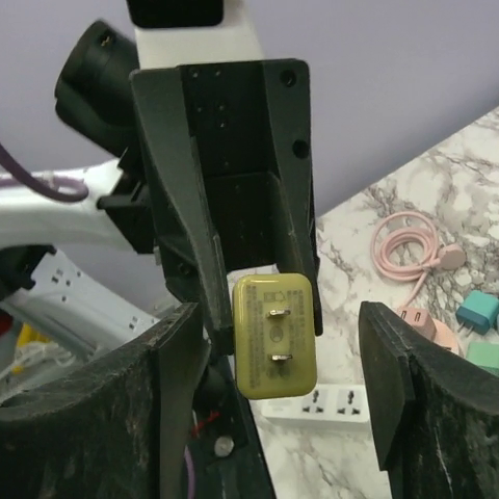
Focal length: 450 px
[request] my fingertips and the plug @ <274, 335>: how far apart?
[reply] 0.011 m
